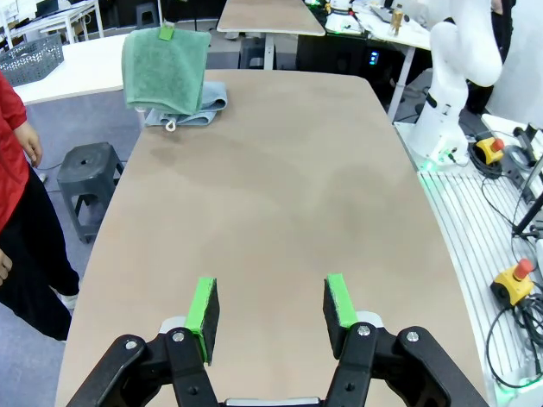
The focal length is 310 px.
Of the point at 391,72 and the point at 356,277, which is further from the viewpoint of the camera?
the point at 391,72

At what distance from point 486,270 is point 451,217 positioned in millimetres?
171

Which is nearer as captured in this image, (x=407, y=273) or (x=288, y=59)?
(x=407, y=273)

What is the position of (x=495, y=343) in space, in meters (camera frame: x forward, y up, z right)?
(0.494, -0.295, 0.475)

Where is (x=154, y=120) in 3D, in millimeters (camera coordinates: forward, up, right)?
(693, 199, -277)

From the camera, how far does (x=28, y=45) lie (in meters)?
0.872

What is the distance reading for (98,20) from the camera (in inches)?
109.29

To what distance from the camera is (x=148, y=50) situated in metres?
0.502

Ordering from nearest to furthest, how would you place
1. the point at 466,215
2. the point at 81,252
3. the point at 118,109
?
the point at 466,215, the point at 81,252, the point at 118,109

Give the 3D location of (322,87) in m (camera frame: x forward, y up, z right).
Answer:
(0.838, 0.329, 0.144)

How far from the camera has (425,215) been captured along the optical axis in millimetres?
538

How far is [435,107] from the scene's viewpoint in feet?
2.485

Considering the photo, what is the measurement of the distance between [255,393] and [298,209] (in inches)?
12.03

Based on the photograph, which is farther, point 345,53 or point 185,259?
point 345,53

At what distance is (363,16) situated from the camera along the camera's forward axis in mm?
1857

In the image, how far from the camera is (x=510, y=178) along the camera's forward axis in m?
0.862

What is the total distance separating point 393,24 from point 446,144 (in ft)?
4.082

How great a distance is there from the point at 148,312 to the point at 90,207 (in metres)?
1.459

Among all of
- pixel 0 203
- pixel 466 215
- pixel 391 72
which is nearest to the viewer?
pixel 0 203

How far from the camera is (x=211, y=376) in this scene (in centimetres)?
34.1

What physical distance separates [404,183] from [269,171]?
27.2 cm

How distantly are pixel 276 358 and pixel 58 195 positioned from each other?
1934 millimetres

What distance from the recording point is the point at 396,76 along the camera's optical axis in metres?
2.054
